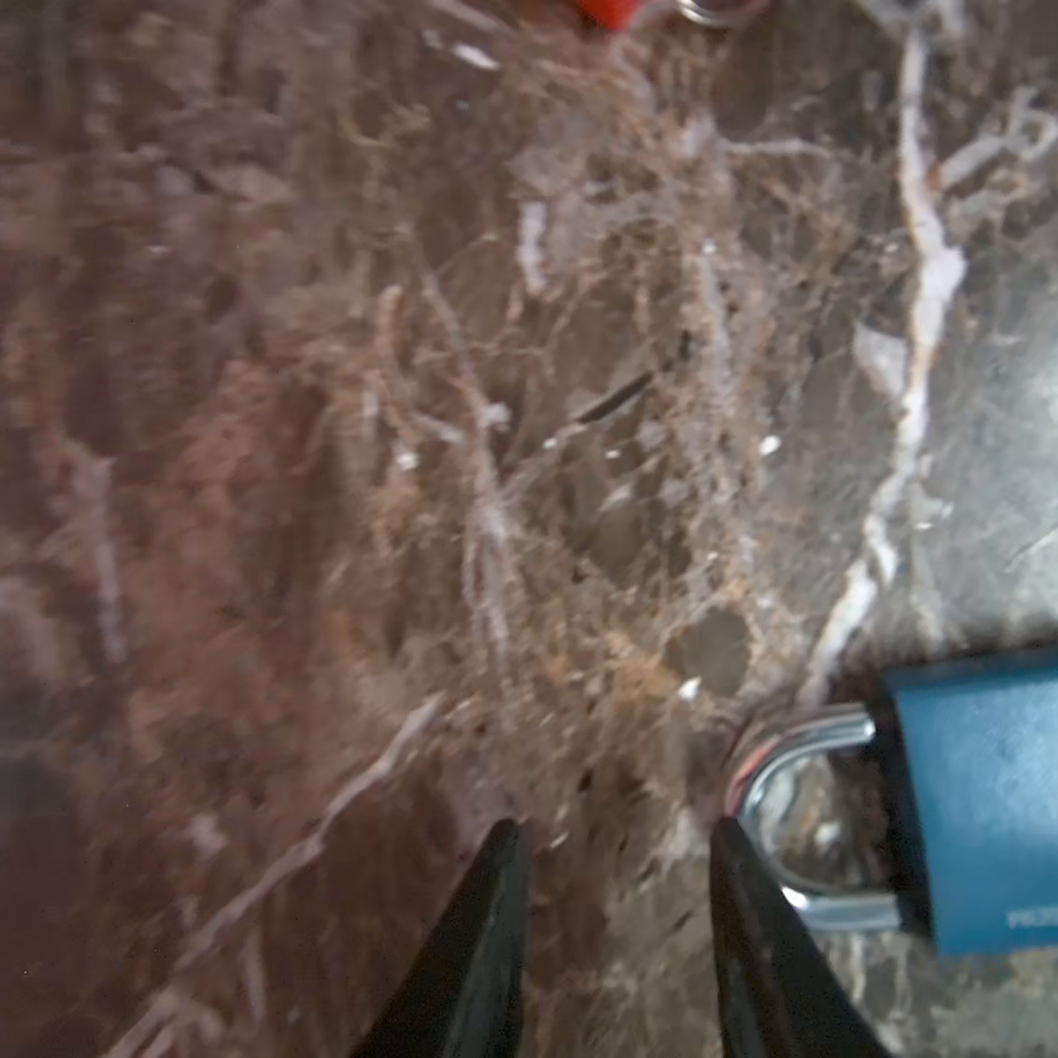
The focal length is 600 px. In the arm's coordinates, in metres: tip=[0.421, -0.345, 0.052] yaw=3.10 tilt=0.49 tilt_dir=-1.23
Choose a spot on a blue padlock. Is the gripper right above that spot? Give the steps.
Blue padlock: at (1033, 773)
Spot straight below the gripper: (631, 781)
Error right in the image ≈ 0.067 m
Error up in the image ≈ 0.012 m
Image right, in the arm's axes = (cos(yaw), sin(yaw)) = (cos(3.10), sin(3.10)) = (-0.999, 0.042)
Image up, in the arm's axes = (-sin(yaw), cos(yaw)) = (-0.042, -0.999)
Move = error right · image right + error up · image up = 0.067 · (-0.999, 0.042) + 0.012 · (-0.042, -0.999) = (-0.067, -0.009) m
Target = tip + move = (0.421, -0.345) + (-0.067, -0.009) = (0.354, -0.354) m
Length of the move = √((-0.067)² + (-0.009)²) = 0.068 m
Lined up (within 0.02 m)? 0.068 ≥ 0.02, so no
